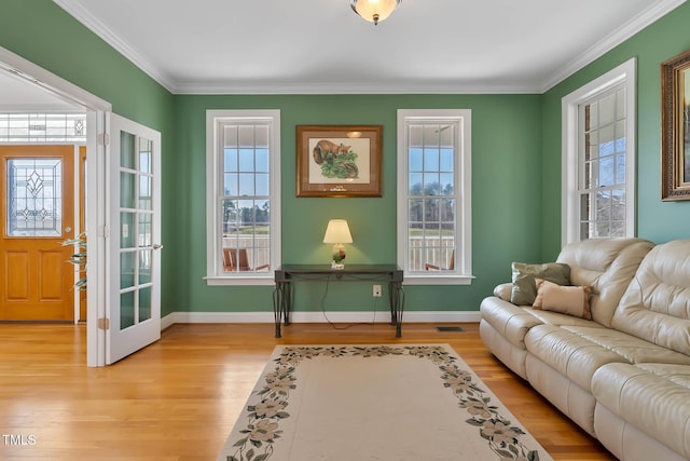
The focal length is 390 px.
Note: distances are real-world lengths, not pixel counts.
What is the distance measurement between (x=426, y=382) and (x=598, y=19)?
314 centimetres

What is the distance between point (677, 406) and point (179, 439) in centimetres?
233

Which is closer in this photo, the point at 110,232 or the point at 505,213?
the point at 110,232

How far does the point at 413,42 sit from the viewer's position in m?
3.46

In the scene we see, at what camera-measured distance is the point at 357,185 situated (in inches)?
178

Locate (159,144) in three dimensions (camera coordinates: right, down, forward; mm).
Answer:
(-1907, -884, 3990)

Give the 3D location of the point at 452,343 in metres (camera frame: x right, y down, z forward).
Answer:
(1.05, 1.11, 3.80)

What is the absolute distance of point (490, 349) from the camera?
11.2ft

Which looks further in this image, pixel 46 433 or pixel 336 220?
pixel 336 220

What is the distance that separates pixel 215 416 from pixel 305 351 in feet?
4.15

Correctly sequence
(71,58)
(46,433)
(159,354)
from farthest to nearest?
(159,354) → (71,58) → (46,433)

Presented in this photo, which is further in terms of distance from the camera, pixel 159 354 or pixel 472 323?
pixel 472 323

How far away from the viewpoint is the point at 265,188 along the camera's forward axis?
4.64 m

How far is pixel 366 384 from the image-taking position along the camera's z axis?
283 cm

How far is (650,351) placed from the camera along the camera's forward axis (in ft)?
6.98

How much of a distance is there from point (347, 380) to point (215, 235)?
8.29 feet

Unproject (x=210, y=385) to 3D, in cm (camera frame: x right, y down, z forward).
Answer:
(-98, 113, 284)

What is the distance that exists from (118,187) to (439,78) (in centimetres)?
343

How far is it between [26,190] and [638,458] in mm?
6217

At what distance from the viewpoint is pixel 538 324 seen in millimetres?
2799

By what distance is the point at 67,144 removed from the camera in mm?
4758

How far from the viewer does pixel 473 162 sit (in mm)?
4566

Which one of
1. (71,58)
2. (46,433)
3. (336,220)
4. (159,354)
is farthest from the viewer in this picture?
(336,220)
